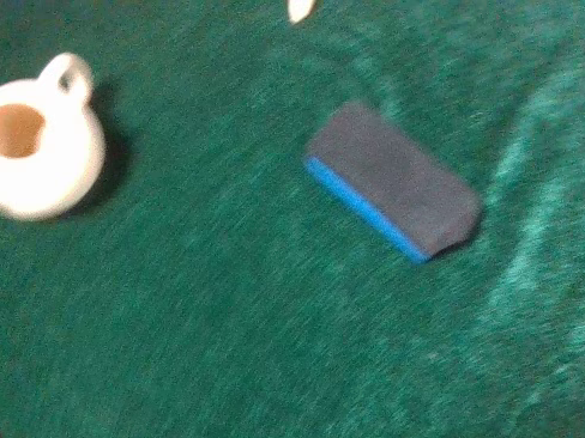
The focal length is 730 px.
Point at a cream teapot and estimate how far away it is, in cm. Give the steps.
Position in the image: (30, 145)
Edges: (15, 80), (42, 216)
Span in pixels = √((42 − 15)² + (216 − 80)²) = 139 px
Real span ≈ 8.9 cm
Distance = focal length × real span ÷ span in pixels = 730 × 8.9 ÷ 139 = 46.7 cm
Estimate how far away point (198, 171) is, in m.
0.51
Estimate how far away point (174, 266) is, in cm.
49.4
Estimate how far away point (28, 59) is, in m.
0.55
